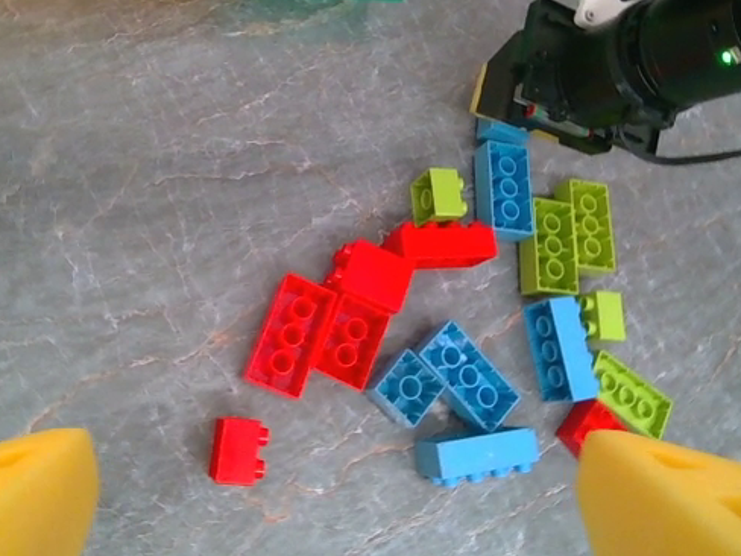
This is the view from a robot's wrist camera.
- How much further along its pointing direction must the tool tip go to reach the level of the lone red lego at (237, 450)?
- 15.2 cm
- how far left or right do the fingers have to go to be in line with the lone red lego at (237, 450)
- 4.9 cm to the left
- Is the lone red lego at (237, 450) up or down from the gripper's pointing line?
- down
